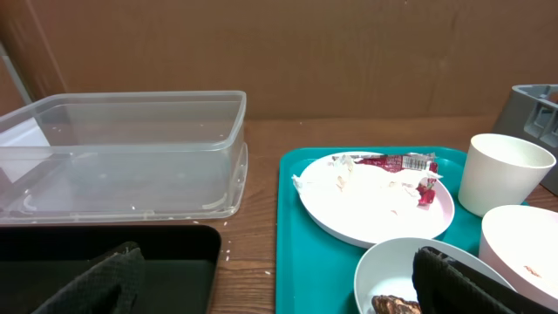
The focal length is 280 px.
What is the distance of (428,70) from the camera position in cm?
56.7

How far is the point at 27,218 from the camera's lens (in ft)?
1.131

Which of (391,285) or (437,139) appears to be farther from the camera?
(437,139)

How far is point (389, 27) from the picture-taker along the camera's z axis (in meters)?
0.527

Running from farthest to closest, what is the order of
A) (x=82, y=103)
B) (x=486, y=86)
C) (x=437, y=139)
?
(x=486, y=86) > (x=437, y=139) > (x=82, y=103)

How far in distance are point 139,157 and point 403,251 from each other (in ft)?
0.916

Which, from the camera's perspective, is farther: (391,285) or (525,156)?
(525,156)

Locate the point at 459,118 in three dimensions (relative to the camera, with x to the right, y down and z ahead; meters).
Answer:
(0.389, -0.086, 0.609)

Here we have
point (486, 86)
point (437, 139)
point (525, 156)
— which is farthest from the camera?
point (486, 86)

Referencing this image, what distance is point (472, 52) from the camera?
550 millimetres

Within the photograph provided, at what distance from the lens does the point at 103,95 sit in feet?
1.445

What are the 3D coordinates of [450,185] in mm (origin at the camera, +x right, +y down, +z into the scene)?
(242, 39, 400)

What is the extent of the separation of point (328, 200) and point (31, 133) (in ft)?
1.399

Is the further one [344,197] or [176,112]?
[176,112]

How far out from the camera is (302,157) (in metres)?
0.457

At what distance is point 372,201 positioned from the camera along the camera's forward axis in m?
0.366

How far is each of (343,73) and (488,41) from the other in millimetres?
280

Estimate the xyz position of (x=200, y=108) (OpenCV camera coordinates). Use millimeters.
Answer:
(-127, -78, 448)

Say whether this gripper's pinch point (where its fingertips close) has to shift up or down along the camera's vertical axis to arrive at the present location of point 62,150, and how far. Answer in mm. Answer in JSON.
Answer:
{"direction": "up", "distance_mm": 42}

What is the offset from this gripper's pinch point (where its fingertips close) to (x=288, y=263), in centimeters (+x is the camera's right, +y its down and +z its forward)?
(0.9, 7.2, 18.8)

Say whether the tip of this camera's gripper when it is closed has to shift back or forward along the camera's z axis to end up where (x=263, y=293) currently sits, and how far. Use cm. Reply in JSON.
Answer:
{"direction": "forward", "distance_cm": 16.9}

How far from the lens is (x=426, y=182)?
0.355 metres

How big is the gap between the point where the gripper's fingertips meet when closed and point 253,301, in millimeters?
191

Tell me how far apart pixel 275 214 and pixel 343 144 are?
0.219 meters

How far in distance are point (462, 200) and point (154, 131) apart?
1.516 ft

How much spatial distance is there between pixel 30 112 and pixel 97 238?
248 millimetres

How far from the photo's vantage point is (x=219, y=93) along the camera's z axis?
17.21 inches
